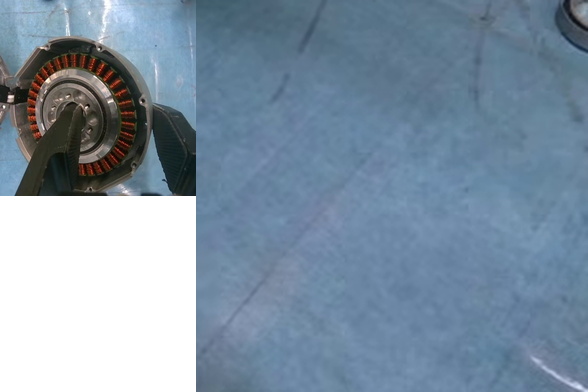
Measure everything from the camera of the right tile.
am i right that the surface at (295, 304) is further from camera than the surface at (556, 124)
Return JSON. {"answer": false}
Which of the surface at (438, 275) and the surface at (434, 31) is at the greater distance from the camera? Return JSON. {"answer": "surface at (434, 31)"}
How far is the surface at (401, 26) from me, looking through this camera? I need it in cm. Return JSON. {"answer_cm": 16.0}
